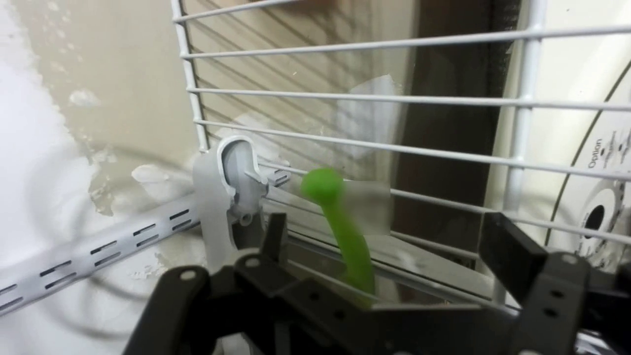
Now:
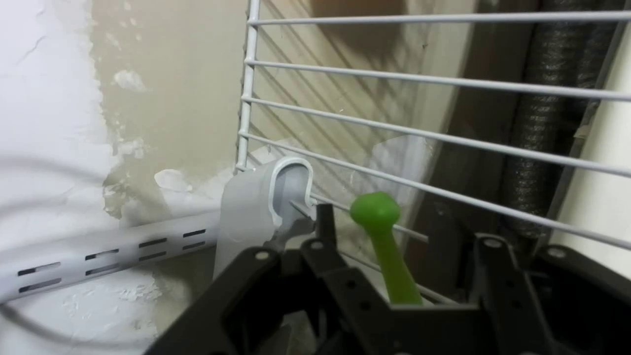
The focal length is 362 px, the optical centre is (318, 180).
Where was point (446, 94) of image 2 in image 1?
[404, 29]
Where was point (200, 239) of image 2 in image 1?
[186, 218]
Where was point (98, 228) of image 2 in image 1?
[96, 227]
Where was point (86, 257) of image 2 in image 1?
[91, 252]
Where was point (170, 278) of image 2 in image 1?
[172, 254]
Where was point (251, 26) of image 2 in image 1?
[177, 23]
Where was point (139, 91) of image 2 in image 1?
[95, 106]
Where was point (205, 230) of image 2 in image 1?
[188, 210]
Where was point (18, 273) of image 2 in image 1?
[40, 274]
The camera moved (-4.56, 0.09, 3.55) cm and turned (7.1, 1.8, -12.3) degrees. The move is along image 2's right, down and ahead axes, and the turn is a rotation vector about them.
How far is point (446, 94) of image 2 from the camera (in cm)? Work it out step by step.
Match in image 1: (404, 29)
Lens distortion: small
Corrected for the turn = (404, 29) rotated by (-7.1, -1.8, 12.3) degrees = (413, 99)
Parallax in x = 413 - 446 = -33 px
Pixels from centre = 413 - 318 = 95 px
Depth = (focal length × move right - pixels from centre × move ahead) / parallax = (362 × (-4.56) - 95 × 3.55) / (-33) = (-1650.72 - 337.25) / (-33) = -1987.97 / (-33) = 60.2 cm
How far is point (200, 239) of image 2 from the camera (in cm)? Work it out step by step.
Match in image 1: (186, 218)
Lens distortion: small
Corrected for the turn = (186, 218) rotated by (-7.1, -1.8, 12.3) degrees = (161, 233)
Parallax in x = 161 - 200 = -39 px
Pixels from centre = 161 - 318 = -157 px
Depth = (focal length × move right - pixels from centre × move ahead) / parallax = (362 × (-4.56) - (-157) × 3.55) / (-39) = (-1650.72 - (-557.35)) / (-39) = -1093.37 / (-39) = 28.0 cm
